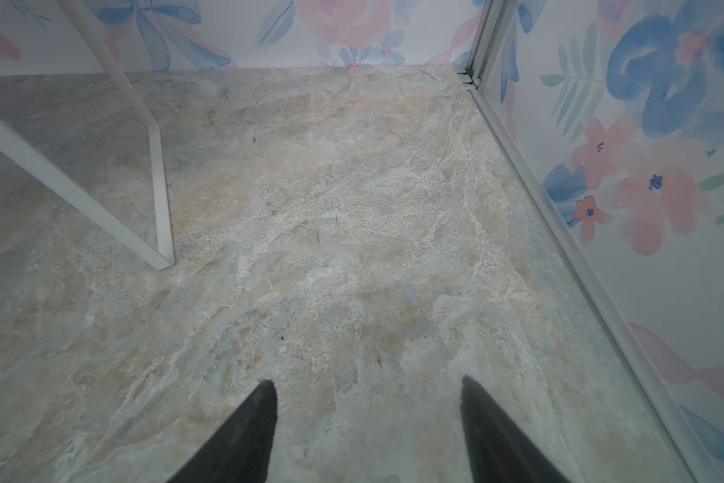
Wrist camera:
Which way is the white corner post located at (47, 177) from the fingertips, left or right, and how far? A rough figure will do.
left 7 in
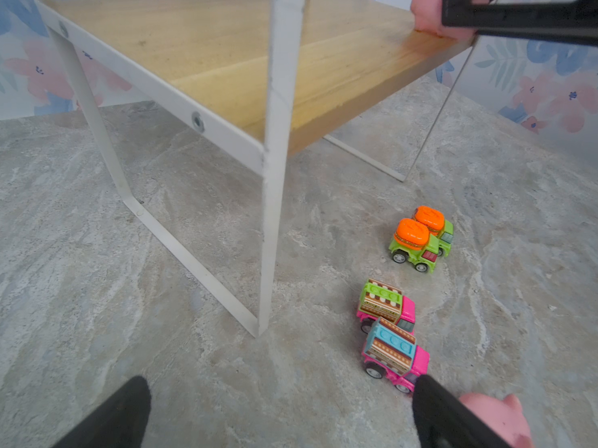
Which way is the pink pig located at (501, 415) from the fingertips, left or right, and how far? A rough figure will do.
right 6 in
